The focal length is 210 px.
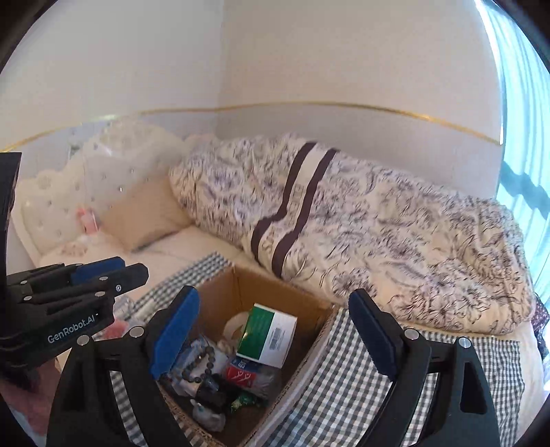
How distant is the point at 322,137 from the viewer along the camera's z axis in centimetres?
117.3

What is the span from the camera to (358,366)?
0.344m

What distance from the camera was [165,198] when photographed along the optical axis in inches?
33.98

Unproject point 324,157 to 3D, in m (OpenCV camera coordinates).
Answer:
(0.203, -0.301, 0.820)

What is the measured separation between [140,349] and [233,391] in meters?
0.300

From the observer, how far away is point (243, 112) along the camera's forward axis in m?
1.395

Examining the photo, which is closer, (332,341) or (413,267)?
(332,341)

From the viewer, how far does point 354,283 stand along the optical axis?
1.600ft

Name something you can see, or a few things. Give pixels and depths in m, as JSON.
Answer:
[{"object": "green carton", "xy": [266, 338], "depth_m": 0.304}, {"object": "box", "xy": [237, 292], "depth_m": 0.442}]

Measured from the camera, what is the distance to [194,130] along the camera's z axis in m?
1.402

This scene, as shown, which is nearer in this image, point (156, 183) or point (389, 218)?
point (389, 218)

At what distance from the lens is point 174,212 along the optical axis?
0.850 metres

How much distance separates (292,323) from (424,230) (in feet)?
1.794

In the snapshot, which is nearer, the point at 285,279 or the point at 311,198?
the point at 285,279

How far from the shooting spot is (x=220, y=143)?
1016 millimetres

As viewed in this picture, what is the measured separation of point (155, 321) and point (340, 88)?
1349 mm

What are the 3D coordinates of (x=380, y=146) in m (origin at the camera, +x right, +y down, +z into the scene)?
(0.587, -0.473, 1.014)
